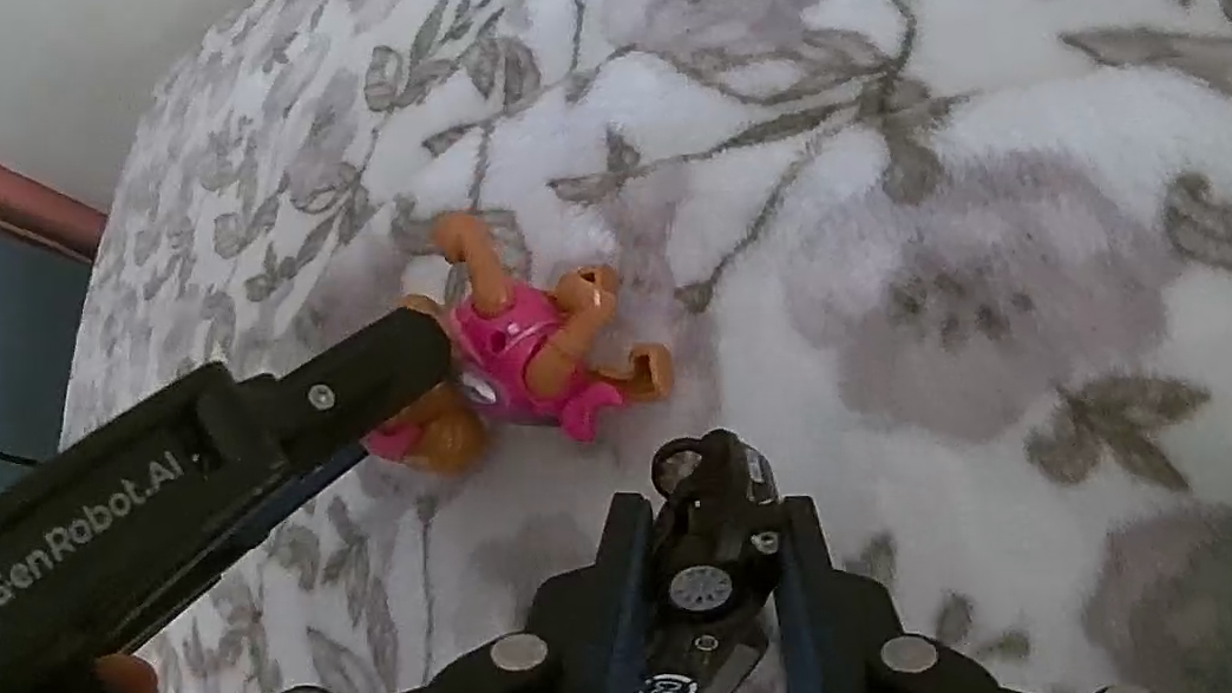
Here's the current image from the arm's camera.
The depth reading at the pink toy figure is 5.6 inches.
